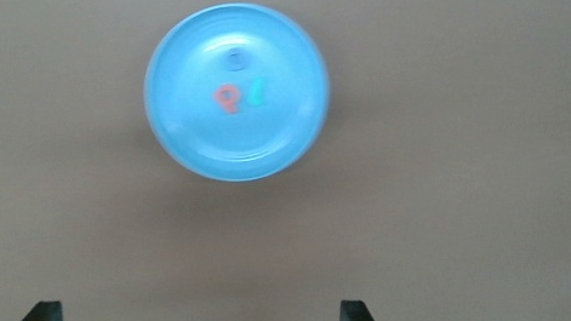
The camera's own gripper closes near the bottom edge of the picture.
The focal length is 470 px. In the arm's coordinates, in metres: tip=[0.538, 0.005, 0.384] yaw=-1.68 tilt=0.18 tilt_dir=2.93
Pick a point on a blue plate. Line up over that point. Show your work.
Blue plate: at (235, 76)
Where the gripper would land: (229, 99)
Error right in the picture ≈ 0.008 m
Error up in the picture ≈ 0.026 m
Picture right, in the arm's axes = (cos(yaw), sin(yaw)) = (cos(-1.68), sin(-1.68)) = (-0.109, -0.994)
Picture up, in the arm's axes = (-sin(yaw), cos(yaw)) = (0.994, -0.109)
Move = error right · picture right + error up · picture up = 0.008 · (-0.109, -0.994) + 0.026 · (0.994, -0.109) = (0.025, -0.011) m
Target = tip + move = (0.538, 0.005) + (0.025, -0.011) = (0.563, -0.006) m
Length of the move = √(0.025² + (-0.011)²) = 0.027 m
Lined up already (within 0.02 m)? 0.027 ≥ 0.02, so no
